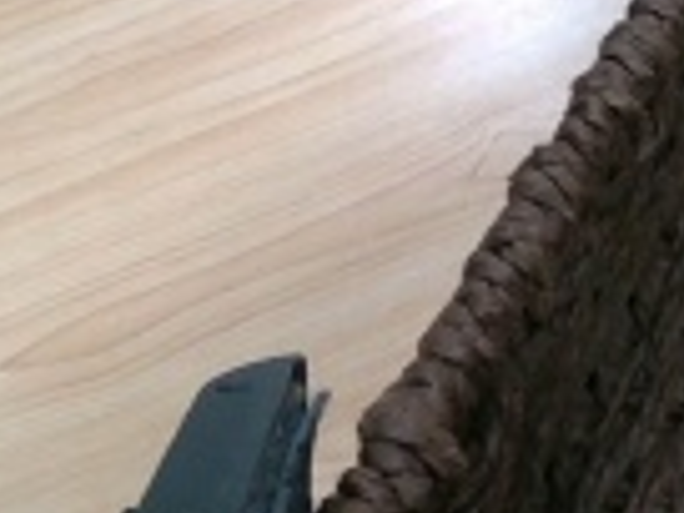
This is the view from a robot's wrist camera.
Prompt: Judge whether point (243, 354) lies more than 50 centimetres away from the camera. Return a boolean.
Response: false

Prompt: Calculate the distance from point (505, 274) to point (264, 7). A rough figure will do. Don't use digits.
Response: twenty centimetres

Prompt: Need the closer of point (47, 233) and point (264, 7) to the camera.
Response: point (47, 233)

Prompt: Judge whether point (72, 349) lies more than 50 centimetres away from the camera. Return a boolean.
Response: false

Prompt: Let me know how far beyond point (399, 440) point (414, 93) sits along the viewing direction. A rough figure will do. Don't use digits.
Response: nineteen centimetres

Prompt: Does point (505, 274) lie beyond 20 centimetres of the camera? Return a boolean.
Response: false

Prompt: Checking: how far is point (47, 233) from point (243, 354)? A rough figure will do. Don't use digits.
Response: seven centimetres

